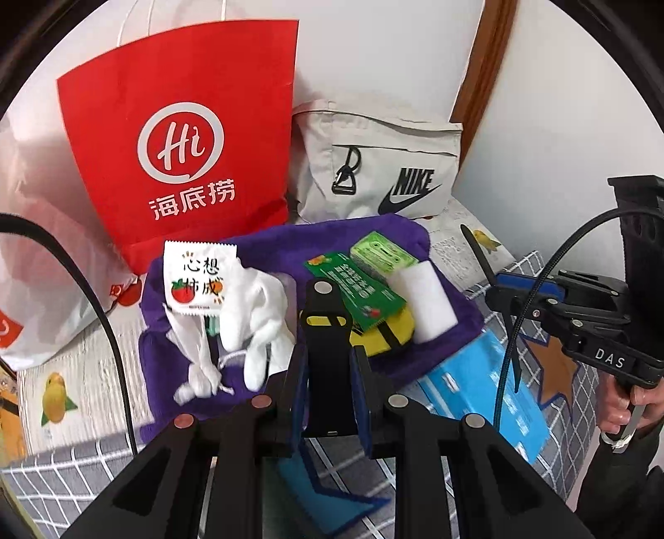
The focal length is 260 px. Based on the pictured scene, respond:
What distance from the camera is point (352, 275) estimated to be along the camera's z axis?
291mm

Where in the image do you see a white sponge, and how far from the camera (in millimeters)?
(423, 302), 252 millimeters

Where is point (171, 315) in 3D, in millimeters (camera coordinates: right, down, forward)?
(-131, 23, 185)

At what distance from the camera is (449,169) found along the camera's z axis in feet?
1.24

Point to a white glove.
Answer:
[261, 316]

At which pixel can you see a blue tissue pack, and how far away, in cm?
(485, 386), 18.9 cm

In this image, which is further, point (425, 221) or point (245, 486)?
point (425, 221)

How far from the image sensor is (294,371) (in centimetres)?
9.5

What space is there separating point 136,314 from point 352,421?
0.27m

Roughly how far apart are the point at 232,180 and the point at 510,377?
34.8 cm

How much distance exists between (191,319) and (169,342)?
1.53 inches

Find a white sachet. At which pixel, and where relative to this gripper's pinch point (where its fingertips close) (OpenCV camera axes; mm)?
(199, 277), offset (-105, -43, 61)

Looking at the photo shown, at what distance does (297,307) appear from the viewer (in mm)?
274

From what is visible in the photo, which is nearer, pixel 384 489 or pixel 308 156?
pixel 384 489

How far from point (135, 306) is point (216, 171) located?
0.605 feet

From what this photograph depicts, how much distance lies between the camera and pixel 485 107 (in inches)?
16.54

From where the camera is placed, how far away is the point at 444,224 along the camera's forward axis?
1.431 feet

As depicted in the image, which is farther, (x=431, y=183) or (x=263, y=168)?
(x=431, y=183)

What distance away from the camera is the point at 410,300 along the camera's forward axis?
0.834 ft

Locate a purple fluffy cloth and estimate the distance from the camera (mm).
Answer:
(396,227), 341 mm

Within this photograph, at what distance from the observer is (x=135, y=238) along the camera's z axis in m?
0.23

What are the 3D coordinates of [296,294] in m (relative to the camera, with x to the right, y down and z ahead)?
(-0.034, 0.008, 0.282)

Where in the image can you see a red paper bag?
(186, 145)
